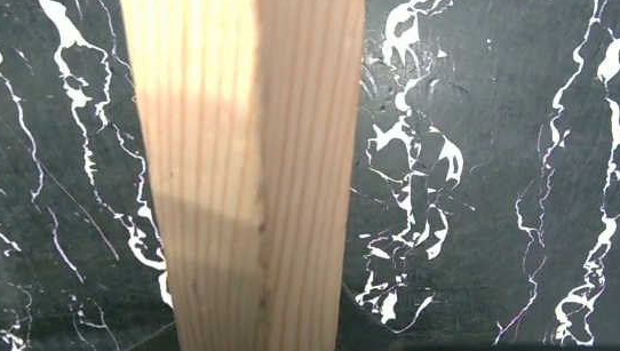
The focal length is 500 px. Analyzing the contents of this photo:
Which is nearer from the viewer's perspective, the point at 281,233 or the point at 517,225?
the point at 281,233

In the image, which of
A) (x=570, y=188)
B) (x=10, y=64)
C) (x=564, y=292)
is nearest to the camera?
(x=10, y=64)

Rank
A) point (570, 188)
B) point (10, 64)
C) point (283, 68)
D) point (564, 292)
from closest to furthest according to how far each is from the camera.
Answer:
point (283, 68), point (10, 64), point (570, 188), point (564, 292)

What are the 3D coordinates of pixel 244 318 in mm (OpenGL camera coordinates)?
(-9, -19, -65)

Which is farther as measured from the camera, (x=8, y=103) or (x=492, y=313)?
(x=492, y=313)

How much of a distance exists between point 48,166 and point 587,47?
274 millimetres

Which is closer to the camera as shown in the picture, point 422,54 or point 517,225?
point 422,54

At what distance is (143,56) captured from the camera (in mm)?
57

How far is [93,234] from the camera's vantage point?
0.28 m

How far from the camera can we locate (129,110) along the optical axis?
0.24 m

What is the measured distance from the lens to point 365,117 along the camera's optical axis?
25.3 centimetres

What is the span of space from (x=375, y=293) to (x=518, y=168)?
11.4cm

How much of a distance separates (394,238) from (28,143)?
0.666 ft

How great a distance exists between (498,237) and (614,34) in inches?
4.80

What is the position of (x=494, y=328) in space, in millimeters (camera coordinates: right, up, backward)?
(128, -106, -335)

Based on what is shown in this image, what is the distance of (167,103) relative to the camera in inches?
2.27

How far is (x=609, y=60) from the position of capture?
0.805 ft

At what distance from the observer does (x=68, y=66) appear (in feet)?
0.76

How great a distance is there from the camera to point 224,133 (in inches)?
2.21

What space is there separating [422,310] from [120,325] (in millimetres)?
198

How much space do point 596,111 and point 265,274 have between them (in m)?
0.25

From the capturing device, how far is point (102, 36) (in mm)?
226

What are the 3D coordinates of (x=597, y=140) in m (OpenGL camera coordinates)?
(0.154, 0.019, -0.267)
